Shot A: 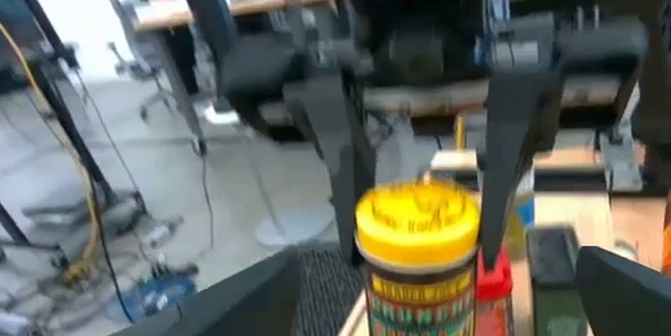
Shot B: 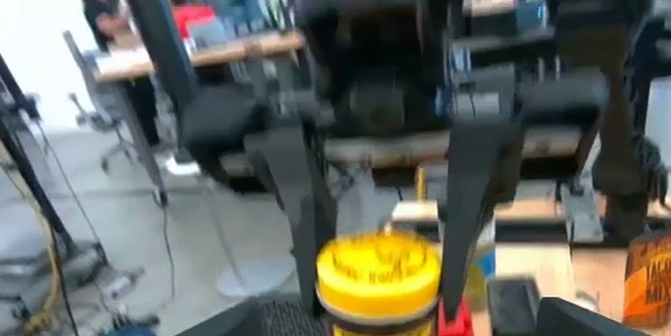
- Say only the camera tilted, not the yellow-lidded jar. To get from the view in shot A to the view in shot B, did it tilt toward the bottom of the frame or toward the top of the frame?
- Toward the top of the frame.
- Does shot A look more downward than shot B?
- Yes.
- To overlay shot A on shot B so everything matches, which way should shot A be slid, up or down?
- Down.
